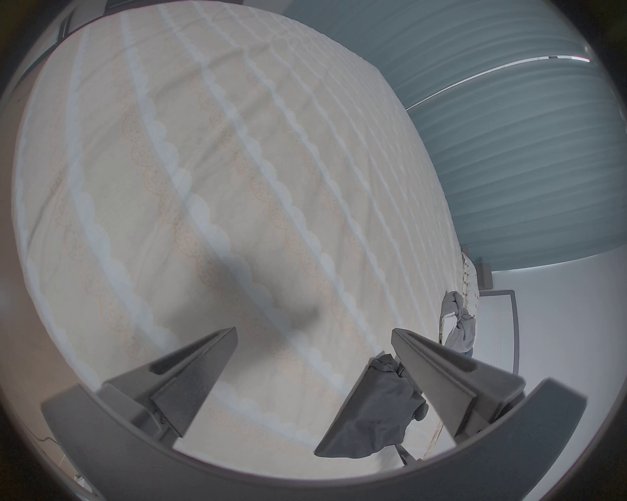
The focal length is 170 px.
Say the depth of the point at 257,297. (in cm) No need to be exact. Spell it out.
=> thirteen centimetres
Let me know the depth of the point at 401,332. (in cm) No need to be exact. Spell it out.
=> eight centimetres
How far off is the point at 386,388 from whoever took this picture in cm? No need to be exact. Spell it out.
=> nineteen centimetres
